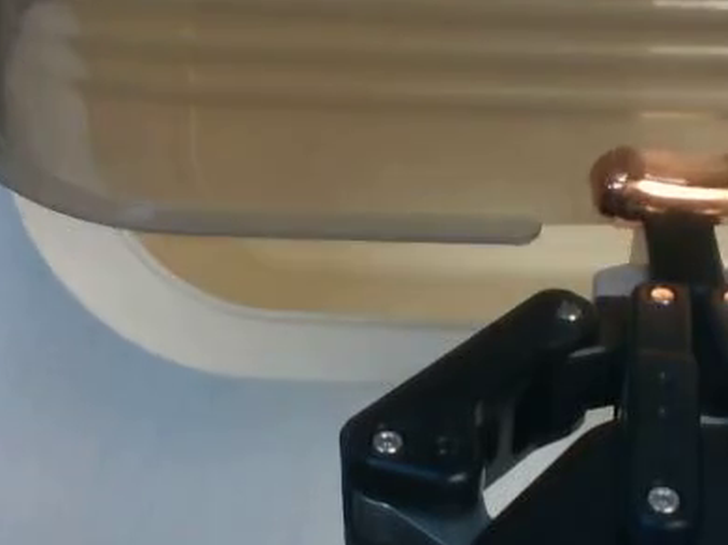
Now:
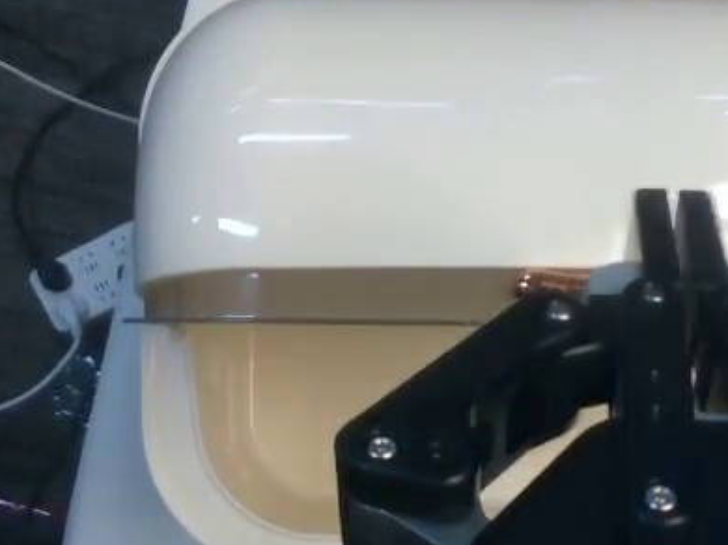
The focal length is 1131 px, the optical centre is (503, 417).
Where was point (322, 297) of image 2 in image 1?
out of view
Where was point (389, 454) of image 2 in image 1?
moved
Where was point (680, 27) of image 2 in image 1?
out of view
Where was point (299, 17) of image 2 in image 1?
out of view
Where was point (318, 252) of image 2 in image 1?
out of view
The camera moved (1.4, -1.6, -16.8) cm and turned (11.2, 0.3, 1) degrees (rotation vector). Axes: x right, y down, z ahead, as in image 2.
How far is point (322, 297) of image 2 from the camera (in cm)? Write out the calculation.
In image 1: out of view, so can't triangulate
Depth by eye ≈ 37.6 cm
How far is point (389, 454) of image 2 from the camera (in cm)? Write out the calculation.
In image 1: it moved, so can't triangulate
Depth by eye ≈ 15.9 cm
